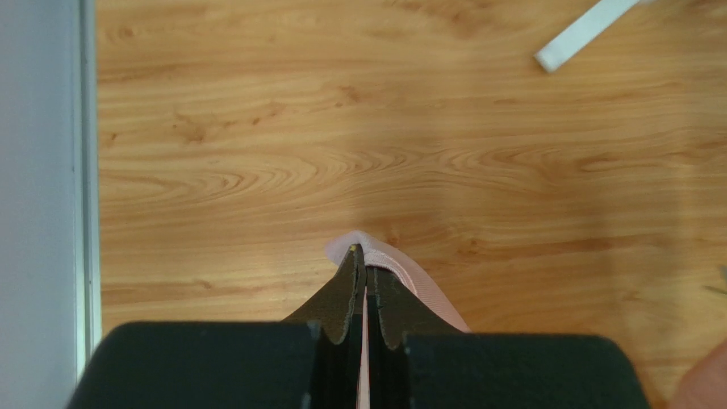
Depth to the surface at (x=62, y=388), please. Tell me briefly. It's 39.6 centimetres away.
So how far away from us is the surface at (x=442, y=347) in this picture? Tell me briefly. The depth is 3.2 centimetres.
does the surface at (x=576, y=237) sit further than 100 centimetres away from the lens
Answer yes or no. No
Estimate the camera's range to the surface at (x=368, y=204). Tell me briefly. Roughly 42.5 centimetres from the viewpoint.
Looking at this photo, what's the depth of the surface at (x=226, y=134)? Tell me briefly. 42.4 centimetres or so.
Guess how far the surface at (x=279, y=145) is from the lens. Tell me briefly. It's roughly 42.6 centimetres from the lens.
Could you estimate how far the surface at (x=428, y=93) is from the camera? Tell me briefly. About 44.0 centimetres from the camera.
